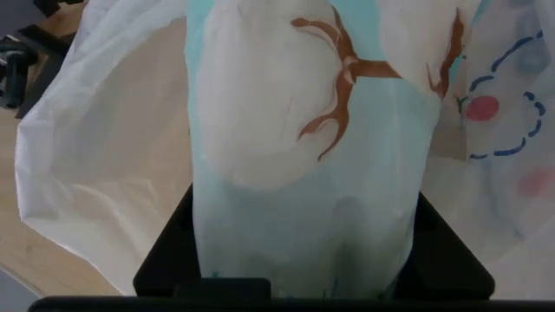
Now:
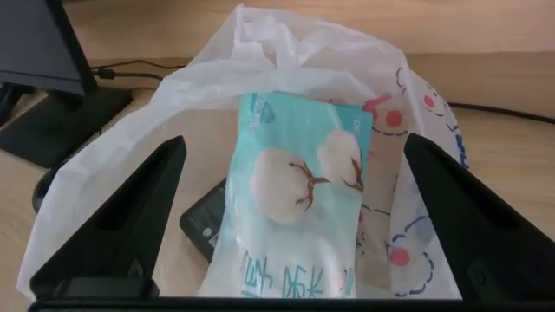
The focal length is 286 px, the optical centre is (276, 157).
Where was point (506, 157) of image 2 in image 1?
out of view
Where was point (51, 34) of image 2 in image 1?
out of view
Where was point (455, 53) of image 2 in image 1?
out of view
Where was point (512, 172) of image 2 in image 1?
out of view
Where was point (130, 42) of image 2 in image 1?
out of view
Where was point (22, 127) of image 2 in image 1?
[25, 96]
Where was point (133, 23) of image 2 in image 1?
out of view
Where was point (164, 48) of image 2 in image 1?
out of view
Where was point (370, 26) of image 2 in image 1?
out of view
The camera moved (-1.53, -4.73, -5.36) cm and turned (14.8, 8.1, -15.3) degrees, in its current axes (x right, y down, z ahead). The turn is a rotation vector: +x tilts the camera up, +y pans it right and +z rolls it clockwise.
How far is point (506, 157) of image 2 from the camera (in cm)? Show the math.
In image 1: out of view, so can't triangulate
Depth by eye ≈ 25.0 cm
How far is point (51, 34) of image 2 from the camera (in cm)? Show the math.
In image 1: out of view, so can't triangulate
Depth by eye ≈ 26.7 cm
